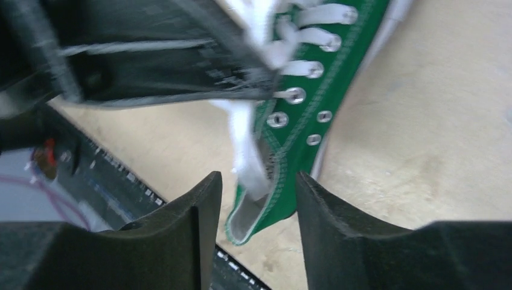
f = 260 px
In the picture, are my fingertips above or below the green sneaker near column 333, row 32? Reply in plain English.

In the picture, the fingertips are below the green sneaker near column 333, row 32.

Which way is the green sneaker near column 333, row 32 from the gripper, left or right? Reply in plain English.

Horizontally, the green sneaker near column 333, row 32 is offset from the gripper to the right.

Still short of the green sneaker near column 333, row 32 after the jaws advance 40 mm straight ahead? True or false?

true

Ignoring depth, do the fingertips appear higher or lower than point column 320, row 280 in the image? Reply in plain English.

The fingertips are higher in the image.

